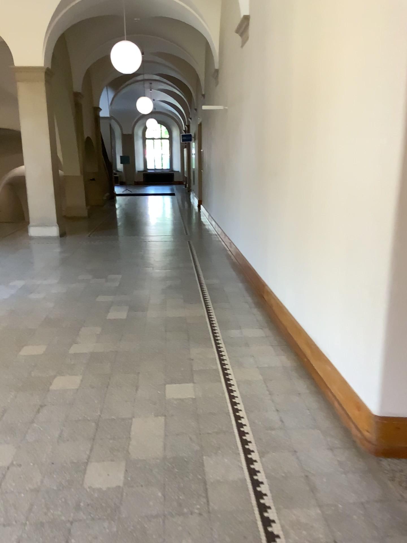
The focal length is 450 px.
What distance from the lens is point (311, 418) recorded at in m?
2.73

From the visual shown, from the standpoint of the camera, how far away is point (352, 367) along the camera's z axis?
264 cm

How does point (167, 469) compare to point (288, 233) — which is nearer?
point (167, 469)

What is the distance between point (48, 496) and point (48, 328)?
7.41ft

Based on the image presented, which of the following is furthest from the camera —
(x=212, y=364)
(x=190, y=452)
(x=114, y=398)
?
(x=212, y=364)

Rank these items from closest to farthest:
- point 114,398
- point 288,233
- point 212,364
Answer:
point 114,398 < point 212,364 < point 288,233

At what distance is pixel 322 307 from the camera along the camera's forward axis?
10.3ft

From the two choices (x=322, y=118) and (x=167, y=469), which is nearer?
(x=167, y=469)

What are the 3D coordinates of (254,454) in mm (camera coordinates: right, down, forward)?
(276, 1004, 2402)

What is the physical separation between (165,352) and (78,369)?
0.70 metres

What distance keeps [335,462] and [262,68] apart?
402cm

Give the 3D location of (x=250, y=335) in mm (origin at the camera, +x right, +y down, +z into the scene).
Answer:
(428, 626, 4055)

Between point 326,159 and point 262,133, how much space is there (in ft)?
6.66

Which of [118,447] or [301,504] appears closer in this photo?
[301,504]

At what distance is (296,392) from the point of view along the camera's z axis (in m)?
3.04

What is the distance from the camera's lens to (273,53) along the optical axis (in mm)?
4332

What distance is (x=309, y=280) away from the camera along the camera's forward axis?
3408 millimetres

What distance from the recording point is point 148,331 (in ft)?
13.6

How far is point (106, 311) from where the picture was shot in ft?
15.2

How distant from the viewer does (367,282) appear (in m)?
2.41

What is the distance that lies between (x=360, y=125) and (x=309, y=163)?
91 cm

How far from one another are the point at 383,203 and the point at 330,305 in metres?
0.95

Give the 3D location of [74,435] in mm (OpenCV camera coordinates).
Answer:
(-734, 967, 2574)
